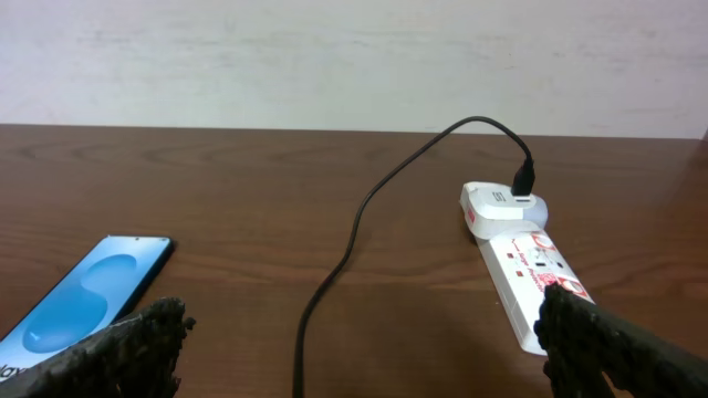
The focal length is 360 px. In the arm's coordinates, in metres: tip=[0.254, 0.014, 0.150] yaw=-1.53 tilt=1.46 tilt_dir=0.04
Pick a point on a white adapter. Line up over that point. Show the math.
White adapter: at (499, 207)
Going straight down, the gripper lands: below the picture
Gap right in the picture ≈ 0.135 m
Gap up in the picture ≈ 0.213 m
Picture right, in the arm's axes = (cos(yaw), sin(yaw)) = (cos(-1.53), sin(-1.53)) = (0.041, -0.999)
Picture up, in the arm's axes = (-sin(yaw), cos(yaw)) = (0.999, 0.041)
Move = gap right * picture right + gap up * picture up = 0.135 * (0.041, -0.999) + 0.213 * (0.999, 0.041) = (0.218, -0.126) m
New position = tip + move = (0.254, 0.014) + (0.218, -0.126) = (0.472, -0.112) m
Length of the move = sqrt(0.218^2 + (-0.126)^2) = 0.252 m
Lined up before the move (within 0.02 m)? 0.252 >= 0.02, so no
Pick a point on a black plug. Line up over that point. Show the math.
Black plug: at (526, 176)
Going straight down, the gripper lands: below the picture
Gap right in the picture ≈ 0.159 m
Gap up in the picture ≈ 0.229 m
Picture right, in the arm's axes = (cos(yaw), sin(yaw)) = (cos(-1.53), sin(-1.53)) = (0.041, -0.999)
Picture up, in the arm's axes = (-sin(yaw), cos(yaw)) = (0.999, 0.041)
Move = gap right * picture right + gap up * picture up = 0.159 * (0.041, -0.999) + 0.229 * (0.999, 0.041) = (0.235, -0.149) m
New position = tip + move = (0.254, 0.014) + (0.235, -0.149) = (0.489, -0.135) m
Length of the move = sqrt(0.235^2 + (-0.149)^2) = 0.278 m
Lined up before the move (within 0.02 m)? 0.278 >= 0.02, so no
